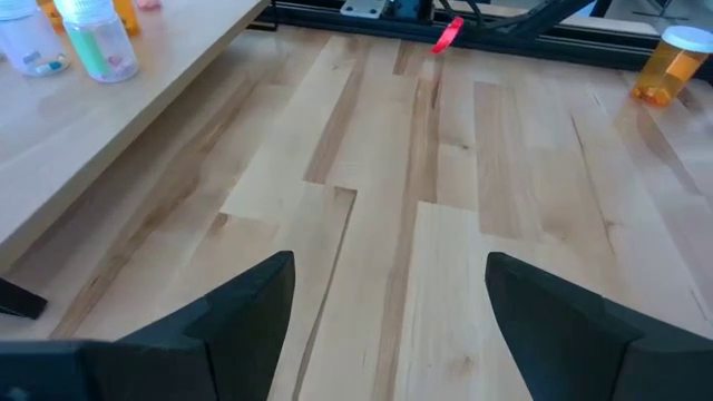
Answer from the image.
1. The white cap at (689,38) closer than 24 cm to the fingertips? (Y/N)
N.
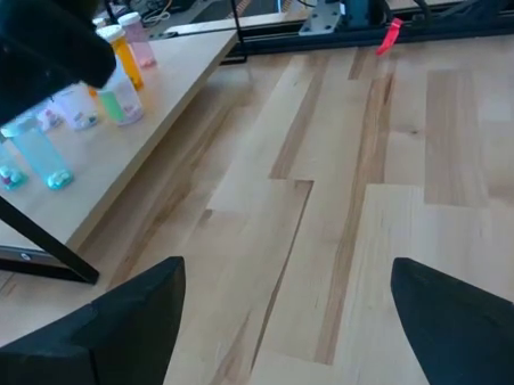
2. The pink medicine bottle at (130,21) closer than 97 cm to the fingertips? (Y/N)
Y.
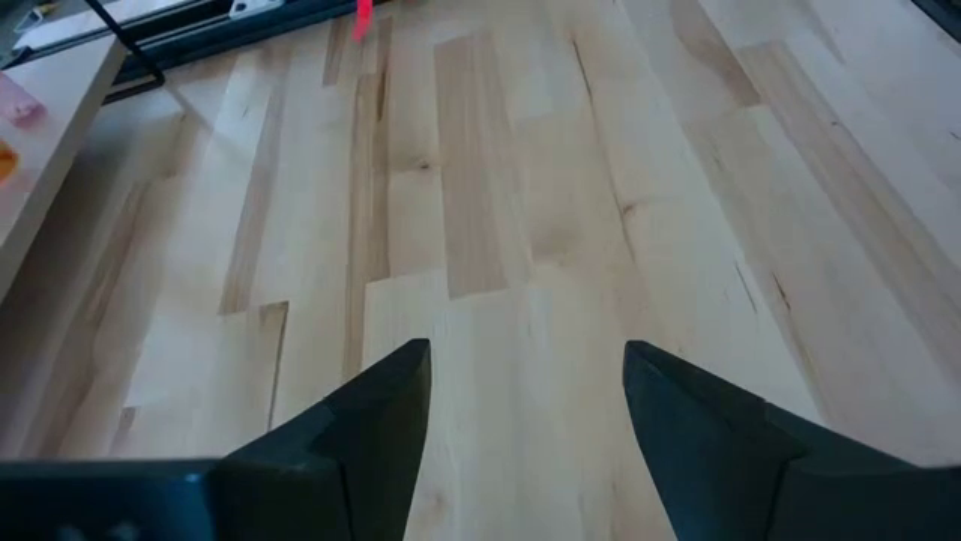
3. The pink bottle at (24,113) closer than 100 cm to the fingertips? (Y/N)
Y.
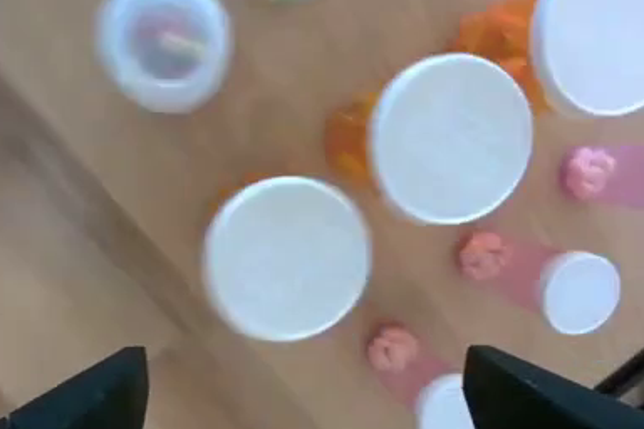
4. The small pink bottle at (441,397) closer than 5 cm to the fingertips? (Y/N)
N.
